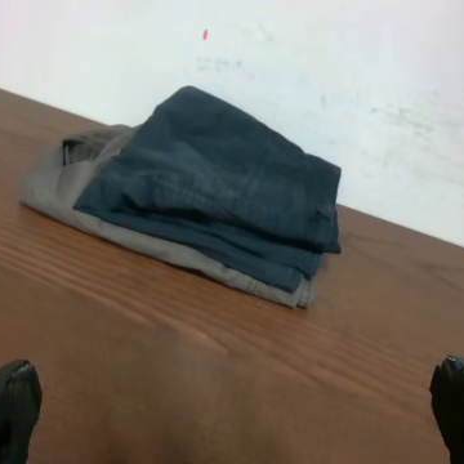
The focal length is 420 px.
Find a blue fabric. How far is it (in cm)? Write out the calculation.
Pixel: (210, 184)
Endpoints: (126, 145), (336, 227)
Size in pixels = √((336 - 126)² + (227 - 145)²) = 225 px
Physical size ≈ 22.8 cm
Depth = focal length × physical size / size in pixels = 420 × 22.8 / 225 = 42.6 cm
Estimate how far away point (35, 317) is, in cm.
30.5
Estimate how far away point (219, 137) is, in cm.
48.0
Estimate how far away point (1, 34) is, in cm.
59.4
